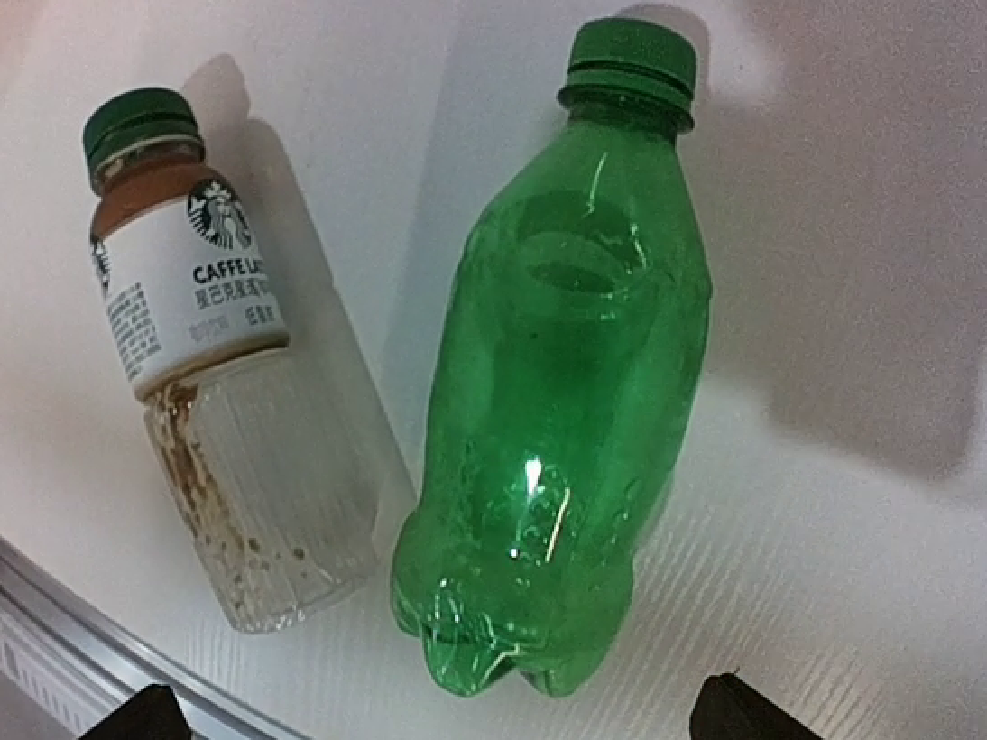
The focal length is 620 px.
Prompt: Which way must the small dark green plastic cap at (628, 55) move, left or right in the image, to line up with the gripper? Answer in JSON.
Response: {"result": "left"}

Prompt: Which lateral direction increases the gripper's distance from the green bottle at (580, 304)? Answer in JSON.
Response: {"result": "left"}

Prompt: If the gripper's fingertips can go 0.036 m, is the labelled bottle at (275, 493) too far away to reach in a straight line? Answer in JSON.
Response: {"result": true}

